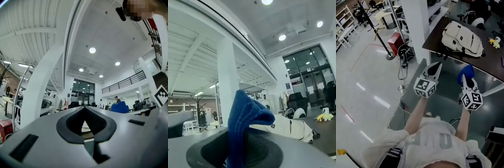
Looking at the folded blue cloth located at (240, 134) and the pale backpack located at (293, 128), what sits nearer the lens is the folded blue cloth.
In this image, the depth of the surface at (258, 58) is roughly 2.74 m.
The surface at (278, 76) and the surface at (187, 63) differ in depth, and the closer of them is the surface at (187, 63).
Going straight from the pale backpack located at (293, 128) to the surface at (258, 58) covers 2.60 m.
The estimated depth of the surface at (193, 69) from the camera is 2.20 m.
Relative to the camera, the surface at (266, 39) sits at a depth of 5.61 m.
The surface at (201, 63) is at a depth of 2.07 m.
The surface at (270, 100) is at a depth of 5.70 m.
